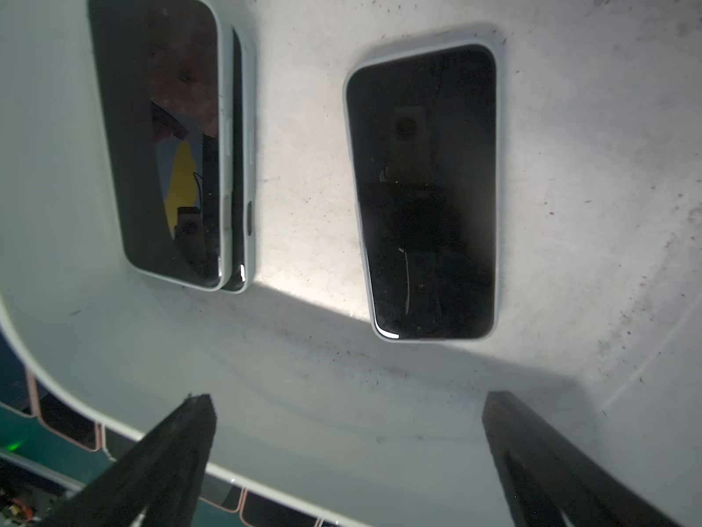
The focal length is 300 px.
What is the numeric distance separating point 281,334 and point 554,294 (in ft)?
0.570

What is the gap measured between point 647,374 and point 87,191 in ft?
1.048

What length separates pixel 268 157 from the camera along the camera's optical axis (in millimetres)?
169

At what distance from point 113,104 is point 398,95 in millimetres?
152

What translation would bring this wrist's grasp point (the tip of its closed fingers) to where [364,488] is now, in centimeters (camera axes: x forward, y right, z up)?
(6.6, 0.5, -6.4)

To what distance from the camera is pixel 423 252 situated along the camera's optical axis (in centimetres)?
17.0

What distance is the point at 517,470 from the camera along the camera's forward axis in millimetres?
88

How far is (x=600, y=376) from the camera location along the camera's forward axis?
0.180 meters

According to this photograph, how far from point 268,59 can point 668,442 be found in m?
0.265

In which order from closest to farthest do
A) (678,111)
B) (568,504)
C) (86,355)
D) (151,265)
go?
(568,504) < (678,111) < (86,355) < (151,265)

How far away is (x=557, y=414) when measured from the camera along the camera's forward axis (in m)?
0.192

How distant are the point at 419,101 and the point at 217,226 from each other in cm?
12.8

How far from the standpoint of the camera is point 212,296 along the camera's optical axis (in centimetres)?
21.3

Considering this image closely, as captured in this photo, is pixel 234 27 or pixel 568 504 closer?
pixel 568 504

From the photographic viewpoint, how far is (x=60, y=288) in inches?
6.15

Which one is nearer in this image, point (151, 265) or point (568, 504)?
point (568, 504)

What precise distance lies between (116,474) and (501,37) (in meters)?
0.195

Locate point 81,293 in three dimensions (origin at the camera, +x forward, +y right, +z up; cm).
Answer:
(16.6, -15.6, -1.6)

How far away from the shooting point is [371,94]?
146mm

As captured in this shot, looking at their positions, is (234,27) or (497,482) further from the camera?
(497,482)

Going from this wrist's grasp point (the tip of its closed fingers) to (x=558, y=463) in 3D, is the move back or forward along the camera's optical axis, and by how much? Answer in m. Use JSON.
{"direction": "back", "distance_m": 0.024}

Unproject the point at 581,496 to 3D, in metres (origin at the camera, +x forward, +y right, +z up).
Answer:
(0.066, 0.049, -0.046)

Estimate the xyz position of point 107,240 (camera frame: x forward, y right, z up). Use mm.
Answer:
(177, -150, 13)

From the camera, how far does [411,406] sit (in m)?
0.203

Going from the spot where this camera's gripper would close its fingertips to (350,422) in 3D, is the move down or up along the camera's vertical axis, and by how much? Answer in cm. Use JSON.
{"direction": "down", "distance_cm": 4.4}

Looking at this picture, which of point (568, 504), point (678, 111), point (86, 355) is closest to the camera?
point (568, 504)

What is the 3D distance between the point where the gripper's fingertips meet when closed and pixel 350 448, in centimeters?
9.5
